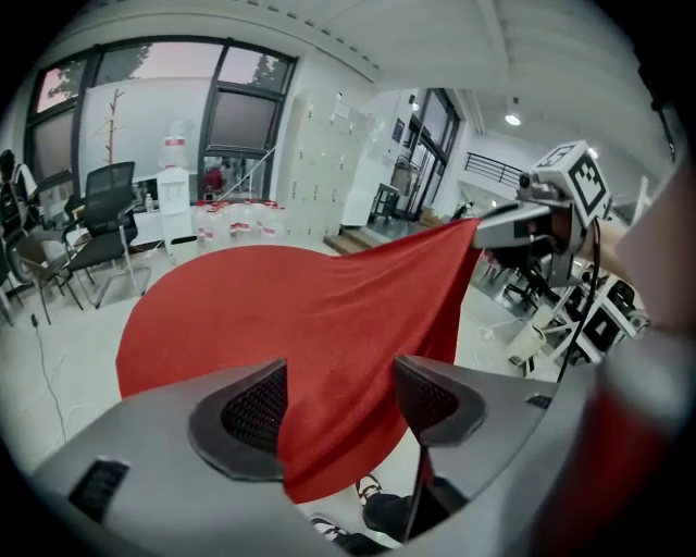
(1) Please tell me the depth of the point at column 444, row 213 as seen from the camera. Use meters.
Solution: 5.220 meters
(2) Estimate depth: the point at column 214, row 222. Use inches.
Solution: 49.8 inches
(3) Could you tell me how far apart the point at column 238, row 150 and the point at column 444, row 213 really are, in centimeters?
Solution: 632.8 centimeters
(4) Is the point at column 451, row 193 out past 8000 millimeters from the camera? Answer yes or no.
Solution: no
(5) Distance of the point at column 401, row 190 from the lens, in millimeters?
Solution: 3097 millimeters
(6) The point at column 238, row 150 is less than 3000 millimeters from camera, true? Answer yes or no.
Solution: yes
